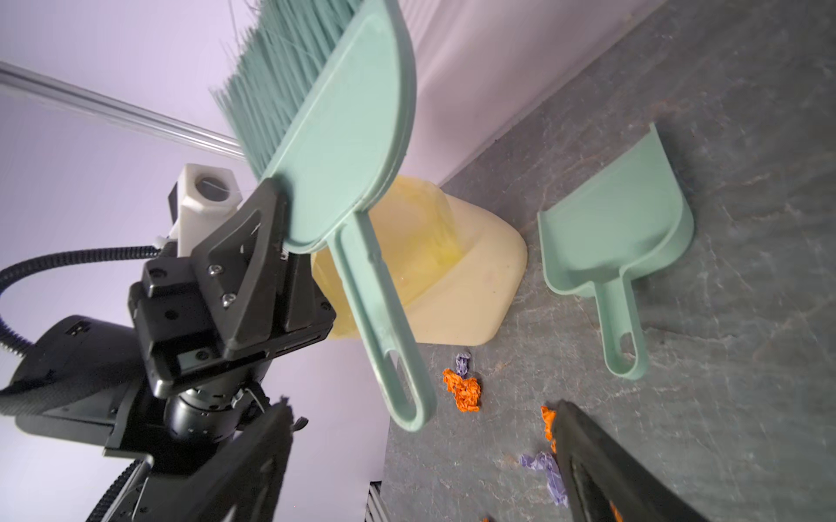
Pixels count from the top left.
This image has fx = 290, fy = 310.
Would the horizontal pixel coordinate of the centre be smaller than that of the dustpan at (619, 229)? -> Yes
Suppose the picture is rotated 270 degrees clockwise. Is the dustpan then in the top or bottom half? -> Top
